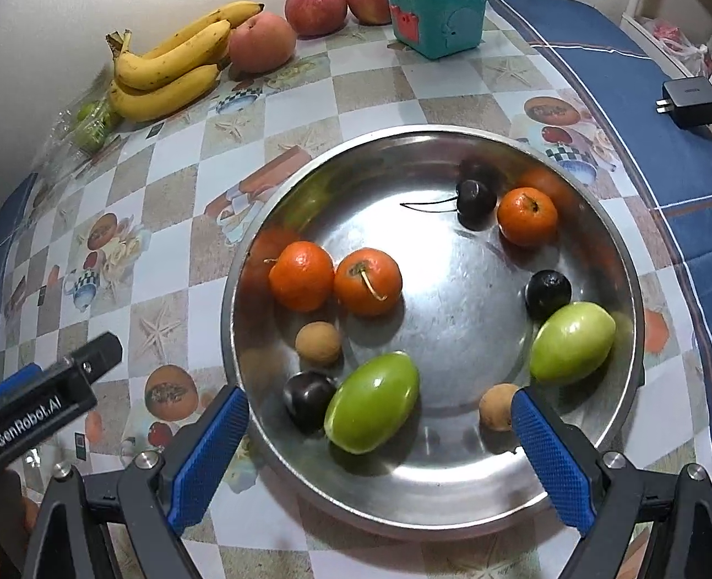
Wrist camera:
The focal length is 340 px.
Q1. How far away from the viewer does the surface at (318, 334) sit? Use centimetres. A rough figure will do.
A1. 18 cm.

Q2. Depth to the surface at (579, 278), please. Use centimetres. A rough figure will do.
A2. 18 cm.

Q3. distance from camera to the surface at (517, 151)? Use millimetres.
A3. 182 mm.

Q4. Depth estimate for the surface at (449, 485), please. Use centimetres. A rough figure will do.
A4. 15 cm.

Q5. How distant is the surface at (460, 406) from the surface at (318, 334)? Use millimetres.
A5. 88 mm.

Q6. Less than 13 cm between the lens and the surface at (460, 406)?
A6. No.

